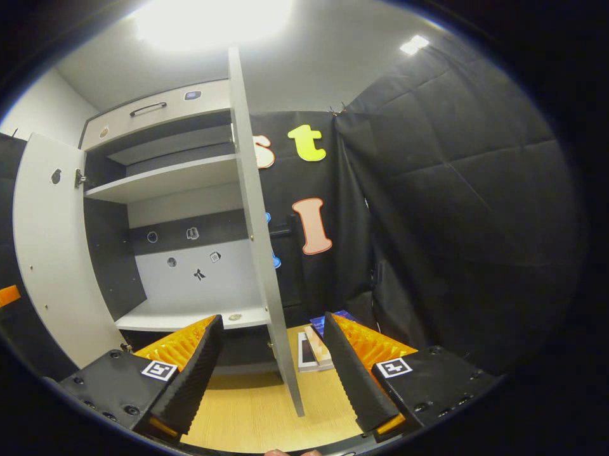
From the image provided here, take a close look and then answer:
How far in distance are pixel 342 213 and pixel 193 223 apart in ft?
2.545

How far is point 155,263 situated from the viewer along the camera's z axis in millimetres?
533

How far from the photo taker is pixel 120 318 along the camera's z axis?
1.152 ft

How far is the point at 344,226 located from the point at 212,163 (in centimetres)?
83.9

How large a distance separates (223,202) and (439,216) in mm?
767

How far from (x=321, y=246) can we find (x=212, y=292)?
62.4cm

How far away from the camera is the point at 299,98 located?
1106 millimetres

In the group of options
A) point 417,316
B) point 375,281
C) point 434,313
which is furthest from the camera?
point 375,281

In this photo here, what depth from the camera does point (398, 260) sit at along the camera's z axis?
0.919 meters

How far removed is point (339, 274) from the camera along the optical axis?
110.0 centimetres

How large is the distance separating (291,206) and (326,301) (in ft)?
2.034

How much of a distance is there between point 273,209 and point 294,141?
1.538 feet

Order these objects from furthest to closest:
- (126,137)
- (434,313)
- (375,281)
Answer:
(375,281), (434,313), (126,137)

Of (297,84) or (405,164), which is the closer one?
(405,164)

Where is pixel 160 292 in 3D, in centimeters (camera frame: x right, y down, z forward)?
(-47.8, 25.1, 53.0)

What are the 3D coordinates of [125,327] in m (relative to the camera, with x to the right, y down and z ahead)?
(-0.465, 0.308, 0.320)

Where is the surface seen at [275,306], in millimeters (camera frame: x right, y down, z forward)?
(-28, 92, 194)

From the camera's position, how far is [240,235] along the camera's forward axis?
634mm

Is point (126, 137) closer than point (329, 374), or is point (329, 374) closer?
point (126, 137)

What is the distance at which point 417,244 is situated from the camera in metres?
0.789

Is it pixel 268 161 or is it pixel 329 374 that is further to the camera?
pixel 268 161

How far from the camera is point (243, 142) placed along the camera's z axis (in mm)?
180

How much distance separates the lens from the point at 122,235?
46.4 cm
